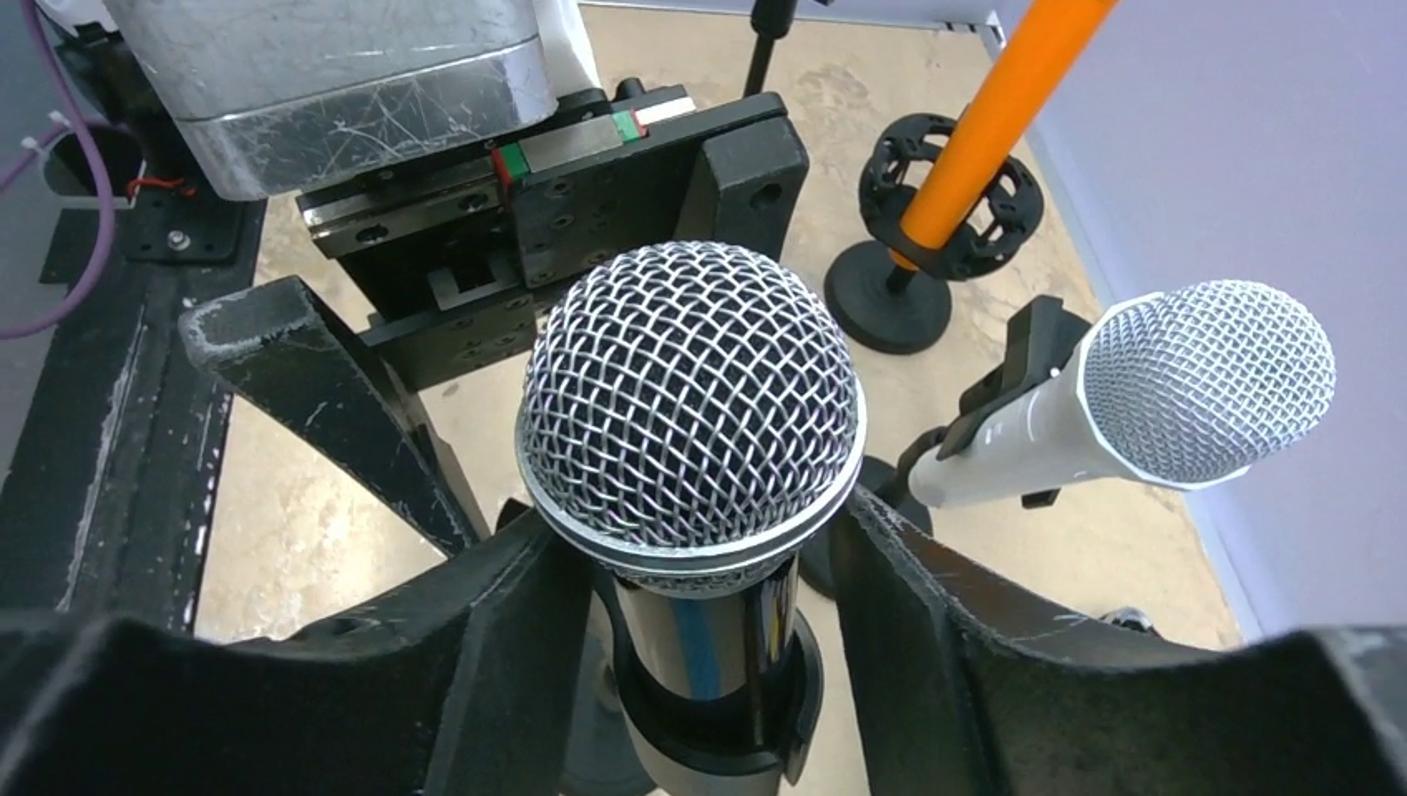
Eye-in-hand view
Query: Tell me how far into the scene the white microphone seen at 1188,390 sits, measured from the camera.
Result: 158 millimeters.
Query: Before the grasp: does the white microphone seen at 1188,390 fit within a 71 millimeters grip aperture?
Result: Yep.
